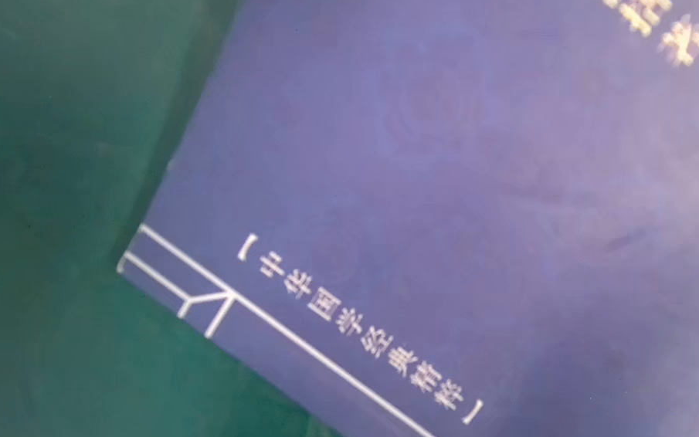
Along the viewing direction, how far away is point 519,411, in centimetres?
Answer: 9.1 centimetres
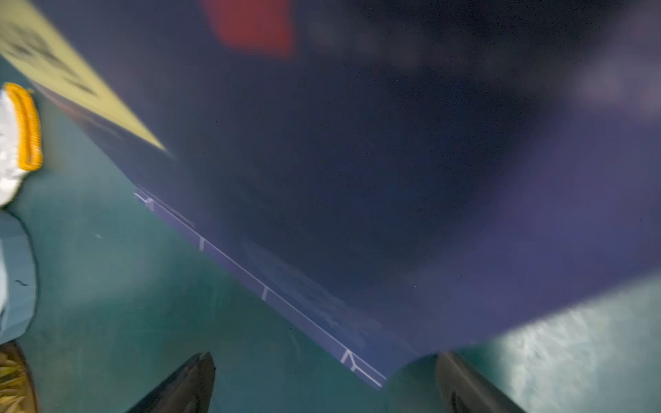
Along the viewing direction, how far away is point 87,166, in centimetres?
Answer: 18.8 centimetres
